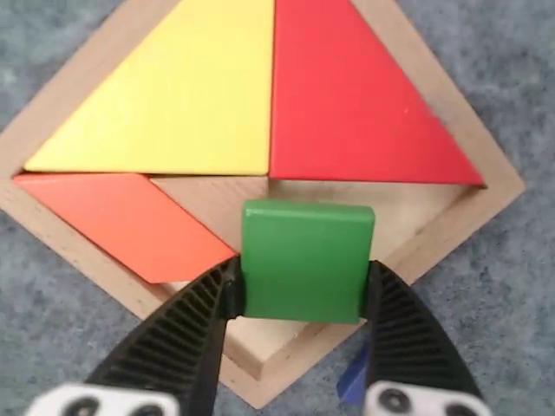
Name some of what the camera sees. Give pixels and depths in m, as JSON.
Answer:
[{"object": "green square", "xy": [308, 255], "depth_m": 0.109}, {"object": "wooden tray", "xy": [499, 185], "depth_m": 0.128}]

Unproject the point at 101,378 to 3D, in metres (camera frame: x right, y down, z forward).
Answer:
(-0.034, 0.034, 0.078)

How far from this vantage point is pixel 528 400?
17.0cm

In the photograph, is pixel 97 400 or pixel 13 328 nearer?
pixel 97 400

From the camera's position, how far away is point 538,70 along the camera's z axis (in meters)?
0.129

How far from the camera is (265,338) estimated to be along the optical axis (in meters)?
0.144

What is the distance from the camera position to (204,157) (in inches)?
4.49

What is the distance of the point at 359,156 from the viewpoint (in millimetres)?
119

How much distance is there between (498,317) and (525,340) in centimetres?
1.8

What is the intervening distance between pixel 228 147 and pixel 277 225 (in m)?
0.027

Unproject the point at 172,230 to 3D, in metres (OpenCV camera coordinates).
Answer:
(-0.031, 0.008, 0.121)

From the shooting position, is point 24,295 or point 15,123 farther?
point 24,295

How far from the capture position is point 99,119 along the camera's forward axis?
4.30 inches

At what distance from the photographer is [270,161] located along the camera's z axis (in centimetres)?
11.7

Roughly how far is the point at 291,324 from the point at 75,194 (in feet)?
0.277

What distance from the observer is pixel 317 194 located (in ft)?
0.433

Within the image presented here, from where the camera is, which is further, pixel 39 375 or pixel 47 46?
pixel 39 375

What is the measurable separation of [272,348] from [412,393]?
0.079 metres
